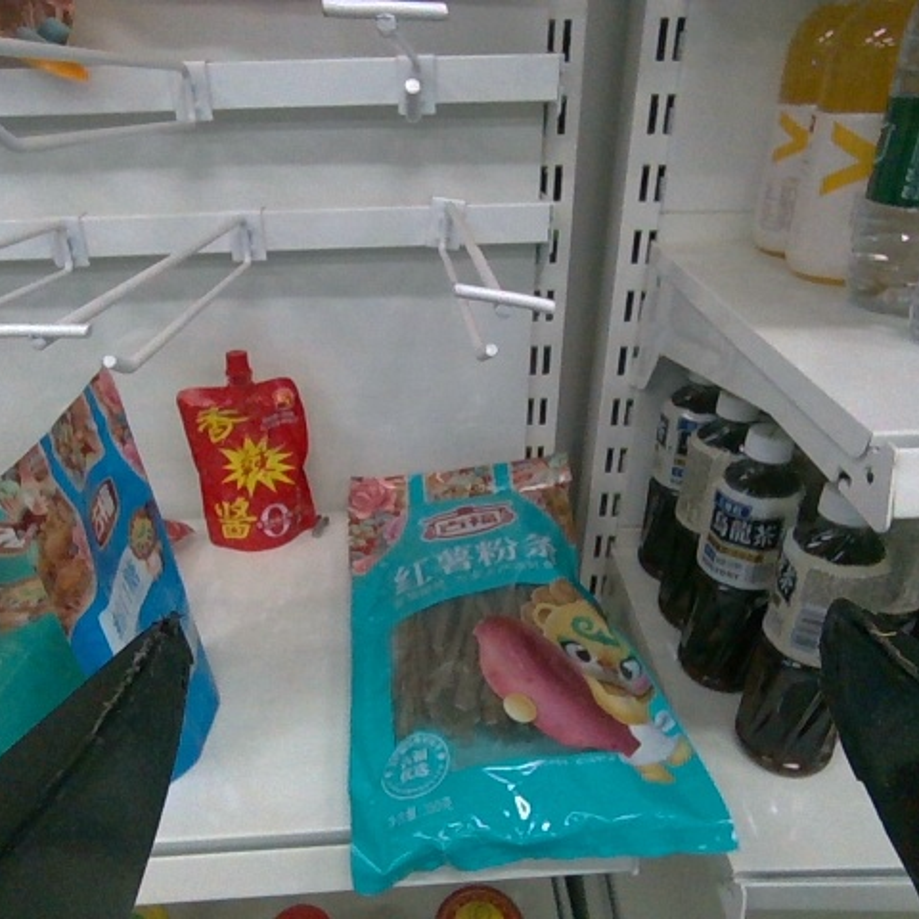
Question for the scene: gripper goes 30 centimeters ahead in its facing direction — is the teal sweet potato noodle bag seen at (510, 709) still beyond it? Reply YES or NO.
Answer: NO
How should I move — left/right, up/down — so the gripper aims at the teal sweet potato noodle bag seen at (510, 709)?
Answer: Correction is 4.0 centimeters right and 27.4 centimeters down.
